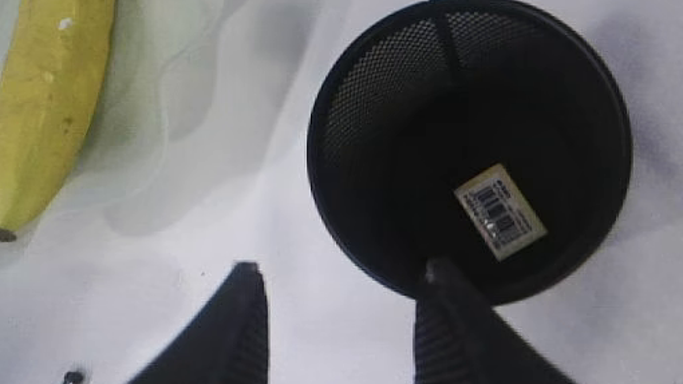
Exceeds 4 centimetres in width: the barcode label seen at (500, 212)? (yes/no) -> No
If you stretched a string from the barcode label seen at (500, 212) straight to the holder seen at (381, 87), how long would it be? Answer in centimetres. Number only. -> 8
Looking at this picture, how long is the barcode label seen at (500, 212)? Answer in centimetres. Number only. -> 3
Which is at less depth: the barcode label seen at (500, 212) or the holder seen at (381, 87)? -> holder
